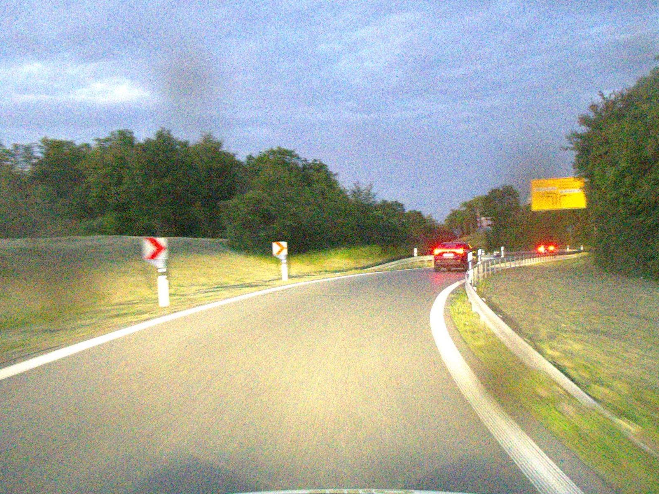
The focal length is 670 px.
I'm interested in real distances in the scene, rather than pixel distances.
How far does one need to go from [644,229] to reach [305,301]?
78.6ft

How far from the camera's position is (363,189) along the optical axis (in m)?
67.5

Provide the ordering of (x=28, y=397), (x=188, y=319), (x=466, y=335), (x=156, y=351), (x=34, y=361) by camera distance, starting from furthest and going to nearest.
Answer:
(x=188, y=319) → (x=466, y=335) → (x=156, y=351) → (x=34, y=361) → (x=28, y=397)

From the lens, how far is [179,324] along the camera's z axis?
12.9 meters

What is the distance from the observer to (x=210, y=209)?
4685 cm

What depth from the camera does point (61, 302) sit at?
15168 millimetres

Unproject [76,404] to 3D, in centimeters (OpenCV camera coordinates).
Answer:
(-243, 144, 637)

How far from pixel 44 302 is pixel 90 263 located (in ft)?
17.8

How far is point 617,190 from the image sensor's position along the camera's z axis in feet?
124

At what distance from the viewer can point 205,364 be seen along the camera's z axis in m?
8.67

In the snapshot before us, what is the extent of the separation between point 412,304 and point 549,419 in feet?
39.6

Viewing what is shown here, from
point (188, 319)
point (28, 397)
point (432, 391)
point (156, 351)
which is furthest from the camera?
point (188, 319)

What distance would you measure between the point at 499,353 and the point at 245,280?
20.7m

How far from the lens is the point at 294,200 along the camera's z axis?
40947 millimetres

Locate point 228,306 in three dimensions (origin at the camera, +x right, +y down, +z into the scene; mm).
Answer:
(-2544, 1439, 16758)

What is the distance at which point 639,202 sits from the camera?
36256 millimetres

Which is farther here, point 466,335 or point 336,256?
point 336,256

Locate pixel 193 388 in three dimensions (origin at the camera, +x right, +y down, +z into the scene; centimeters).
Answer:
(-148, 147, 724)

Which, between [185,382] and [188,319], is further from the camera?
[188,319]

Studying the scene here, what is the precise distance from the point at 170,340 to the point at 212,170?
1416 inches

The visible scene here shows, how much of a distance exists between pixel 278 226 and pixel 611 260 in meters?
20.1

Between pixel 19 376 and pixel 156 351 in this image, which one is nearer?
pixel 19 376

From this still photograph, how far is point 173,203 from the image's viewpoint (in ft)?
129
